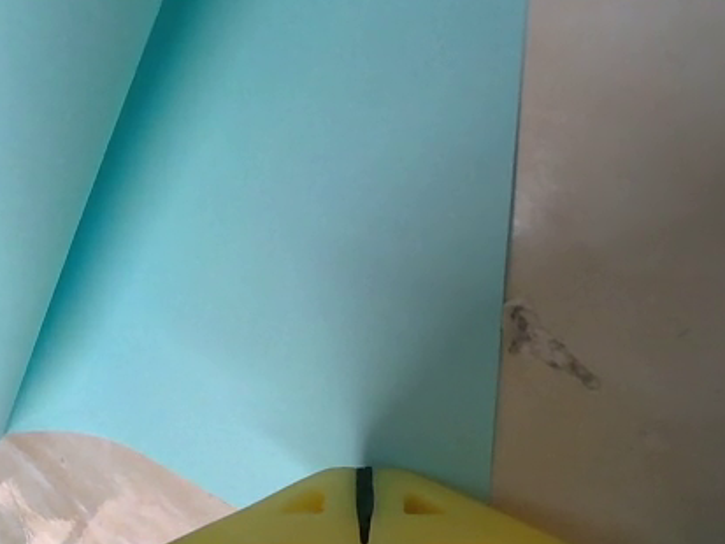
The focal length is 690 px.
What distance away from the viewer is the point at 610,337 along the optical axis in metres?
0.07

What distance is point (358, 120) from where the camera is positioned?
0.232 ft

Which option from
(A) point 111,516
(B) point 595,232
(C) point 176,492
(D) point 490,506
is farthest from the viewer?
(A) point 111,516

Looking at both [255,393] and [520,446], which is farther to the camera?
[255,393]

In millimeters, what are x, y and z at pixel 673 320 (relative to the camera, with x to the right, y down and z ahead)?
(28, 4, 62)

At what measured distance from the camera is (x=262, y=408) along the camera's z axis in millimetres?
100

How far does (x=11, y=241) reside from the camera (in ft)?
0.30

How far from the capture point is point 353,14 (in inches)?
2.58

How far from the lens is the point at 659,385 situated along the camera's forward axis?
0.07 m

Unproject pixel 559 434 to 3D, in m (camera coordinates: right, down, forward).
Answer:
(0.021, 0.017, 0.074)

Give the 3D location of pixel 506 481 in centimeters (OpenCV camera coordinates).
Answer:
(1.7, 2.4, 8.1)

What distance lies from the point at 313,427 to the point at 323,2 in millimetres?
56

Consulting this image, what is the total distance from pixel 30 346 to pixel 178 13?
6.7cm

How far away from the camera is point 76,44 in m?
0.07

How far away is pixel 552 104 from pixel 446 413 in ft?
0.12

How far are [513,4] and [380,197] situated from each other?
2.4 cm

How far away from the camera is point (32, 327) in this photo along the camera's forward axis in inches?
4.36

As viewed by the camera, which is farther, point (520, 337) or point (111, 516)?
point (111, 516)

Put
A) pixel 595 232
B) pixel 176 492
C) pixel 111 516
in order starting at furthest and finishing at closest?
pixel 111 516, pixel 176 492, pixel 595 232

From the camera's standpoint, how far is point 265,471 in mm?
106

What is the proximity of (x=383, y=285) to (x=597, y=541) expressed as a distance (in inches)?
1.45

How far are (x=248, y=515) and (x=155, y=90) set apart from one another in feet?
0.17
